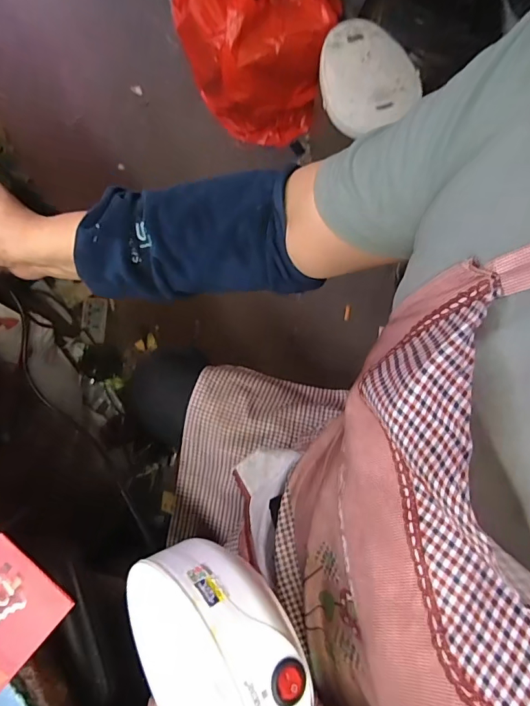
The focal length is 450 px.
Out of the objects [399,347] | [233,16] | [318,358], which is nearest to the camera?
[399,347]

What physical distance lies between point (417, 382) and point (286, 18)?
43.19 inches

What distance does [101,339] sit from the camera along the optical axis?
1139 millimetres

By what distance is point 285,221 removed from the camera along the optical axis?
0.382 m

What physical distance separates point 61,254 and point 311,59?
948 mm

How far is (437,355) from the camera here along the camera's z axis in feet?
0.746

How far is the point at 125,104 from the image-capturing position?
132.1cm

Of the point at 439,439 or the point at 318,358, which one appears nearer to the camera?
the point at 439,439

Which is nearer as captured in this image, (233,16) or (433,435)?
(433,435)

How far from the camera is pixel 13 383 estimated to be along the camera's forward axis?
2.733 ft

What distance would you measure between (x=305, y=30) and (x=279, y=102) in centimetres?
17.9

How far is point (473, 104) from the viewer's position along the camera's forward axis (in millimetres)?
232

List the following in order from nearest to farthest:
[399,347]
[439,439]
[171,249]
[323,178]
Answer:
1. [439,439]
2. [399,347]
3. [323,178]
4. [171,249]

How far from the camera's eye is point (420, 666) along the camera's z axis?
0.230m

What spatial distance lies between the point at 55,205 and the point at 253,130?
593mm

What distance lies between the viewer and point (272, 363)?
1285mm

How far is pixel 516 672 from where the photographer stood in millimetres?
189

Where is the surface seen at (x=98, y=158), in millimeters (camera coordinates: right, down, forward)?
(-482, -564, 1295)

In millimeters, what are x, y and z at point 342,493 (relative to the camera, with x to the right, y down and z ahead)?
(56, 102, 324)

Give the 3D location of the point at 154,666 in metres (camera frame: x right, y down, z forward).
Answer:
(-0.083, 0.236, 0.337)

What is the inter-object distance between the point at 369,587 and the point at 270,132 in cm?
125.3

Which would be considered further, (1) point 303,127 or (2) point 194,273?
(1) point 303,127

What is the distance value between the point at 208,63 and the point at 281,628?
4.275 feet
